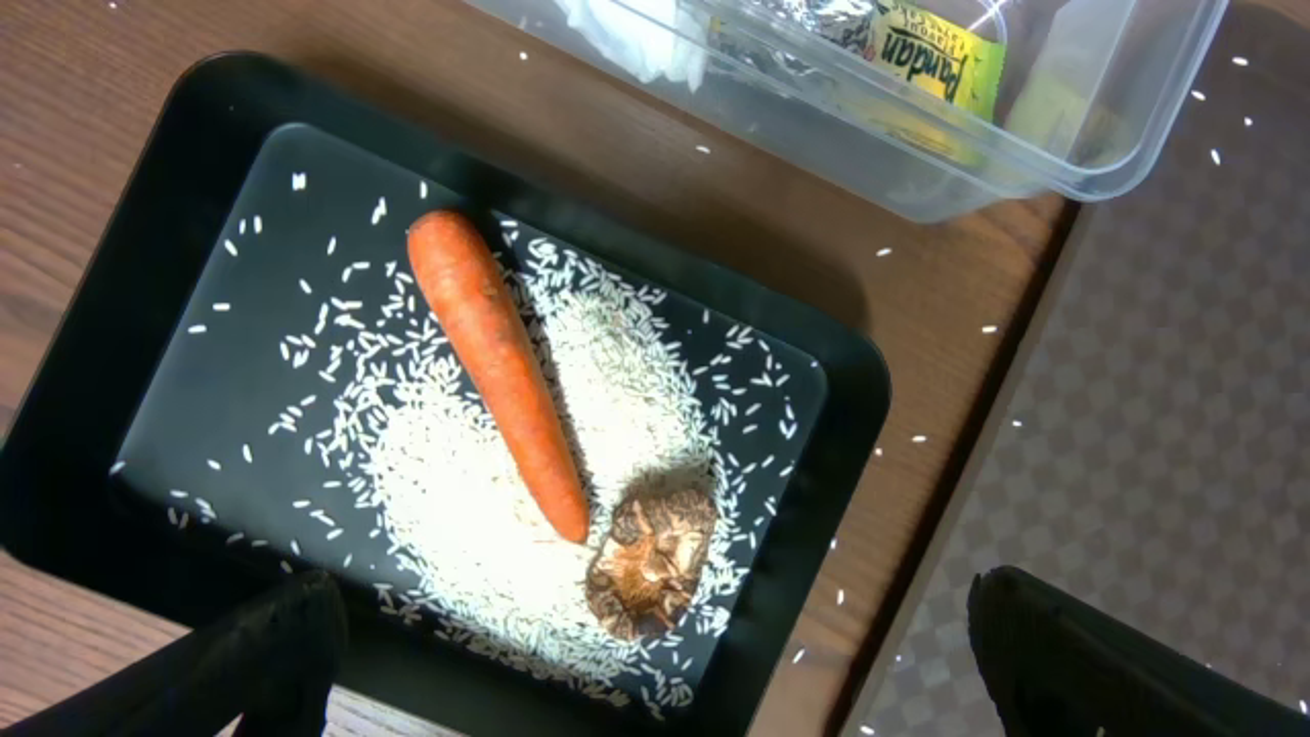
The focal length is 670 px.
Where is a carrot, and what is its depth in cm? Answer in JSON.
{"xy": [453, 263], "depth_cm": 23.8}
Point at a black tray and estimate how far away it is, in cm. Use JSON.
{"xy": [256, 123], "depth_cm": 25.2}
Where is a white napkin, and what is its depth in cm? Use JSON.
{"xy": [635, 39], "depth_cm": 24.2}
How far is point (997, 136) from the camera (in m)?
0.188
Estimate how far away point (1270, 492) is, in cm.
29.9
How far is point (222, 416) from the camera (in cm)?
25.7
